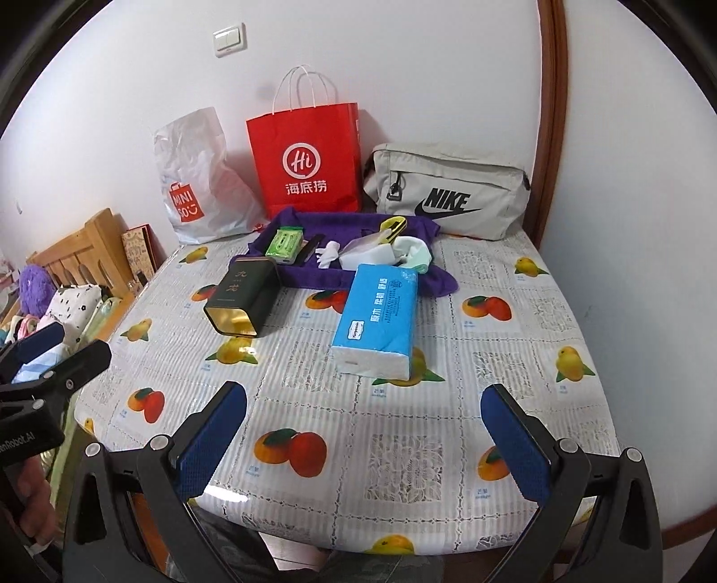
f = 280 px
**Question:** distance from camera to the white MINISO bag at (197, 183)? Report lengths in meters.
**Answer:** 0.472 m

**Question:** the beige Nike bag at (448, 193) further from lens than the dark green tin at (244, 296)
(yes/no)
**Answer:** yes

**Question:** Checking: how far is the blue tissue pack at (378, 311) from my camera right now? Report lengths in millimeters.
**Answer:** 330 mm

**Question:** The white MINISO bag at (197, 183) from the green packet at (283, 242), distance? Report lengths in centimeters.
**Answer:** 25.2 cm

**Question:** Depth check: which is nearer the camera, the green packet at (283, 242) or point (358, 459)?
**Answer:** point (358, 459)

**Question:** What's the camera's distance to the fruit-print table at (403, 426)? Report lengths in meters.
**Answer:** 0.282 m

